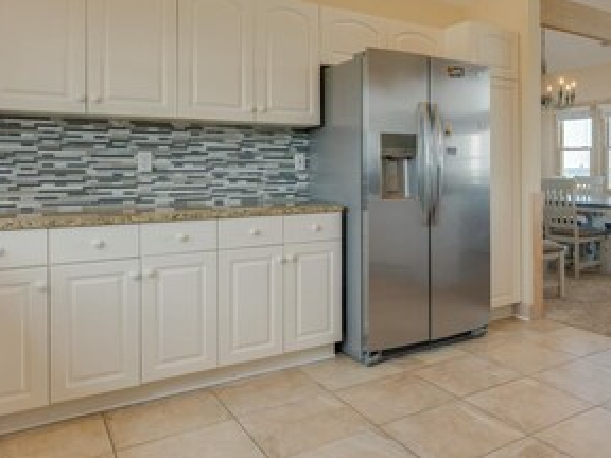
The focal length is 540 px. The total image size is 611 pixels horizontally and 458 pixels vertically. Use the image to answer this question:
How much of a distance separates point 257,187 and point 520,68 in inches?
81.0

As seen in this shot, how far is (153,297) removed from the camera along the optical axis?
2.96 m

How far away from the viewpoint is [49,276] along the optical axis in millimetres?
2766

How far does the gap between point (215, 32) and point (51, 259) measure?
4.65 ft

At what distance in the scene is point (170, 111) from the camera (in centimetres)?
318

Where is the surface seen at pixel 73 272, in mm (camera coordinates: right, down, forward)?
(-953, 171, 2800)

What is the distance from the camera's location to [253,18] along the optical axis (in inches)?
128

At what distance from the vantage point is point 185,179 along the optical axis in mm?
3536

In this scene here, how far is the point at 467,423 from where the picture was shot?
2.42 metres

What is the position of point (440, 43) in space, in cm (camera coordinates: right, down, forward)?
(100, -137, 380)

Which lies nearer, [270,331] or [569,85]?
[270,331]

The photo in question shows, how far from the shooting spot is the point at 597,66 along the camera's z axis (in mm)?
7489

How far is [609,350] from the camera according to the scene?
3.08 metres

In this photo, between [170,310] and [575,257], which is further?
[575,257]

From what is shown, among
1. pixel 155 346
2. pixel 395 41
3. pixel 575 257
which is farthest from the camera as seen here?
pixel 575 257

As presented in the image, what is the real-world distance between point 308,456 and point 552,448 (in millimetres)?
983

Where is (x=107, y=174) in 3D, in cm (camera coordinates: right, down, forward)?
(-101, -32, 339)

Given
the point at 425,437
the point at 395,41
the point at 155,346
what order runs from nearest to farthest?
1. the point at 425,437
2. the point at 155,346
3. the point at 395,41

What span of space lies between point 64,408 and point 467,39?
3.08 metres

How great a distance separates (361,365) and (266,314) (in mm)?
629

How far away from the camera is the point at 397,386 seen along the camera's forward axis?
2.91m

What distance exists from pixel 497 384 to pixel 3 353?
2.22 meters
